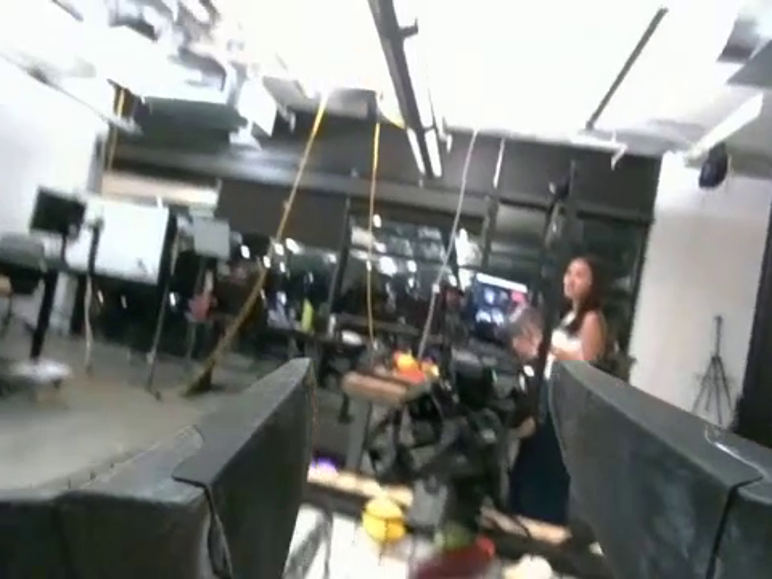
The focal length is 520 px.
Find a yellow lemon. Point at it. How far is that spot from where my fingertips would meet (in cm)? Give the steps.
Where the fingertips would meet: pixel (433, 386), depth ~ 11.0 cm
Yellow lemon: pixel (381, 515), depth ~ 74.0 cm
Ahead = object depth - fingertip depth = 74.0 - 11.0 = 63.0 cm
Right of the fingertips ~ -1.4 cm
Down from the fingertips ~ 29.5 cm
Distance = sqrt(ahead**2 + right**2 + down**2) = sqrt(63.0**2 + (-1.4)**2 + 29.5**2) = 69.6 cm
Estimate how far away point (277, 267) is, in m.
4.57
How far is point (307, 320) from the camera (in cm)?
439.4
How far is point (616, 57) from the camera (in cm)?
312.3
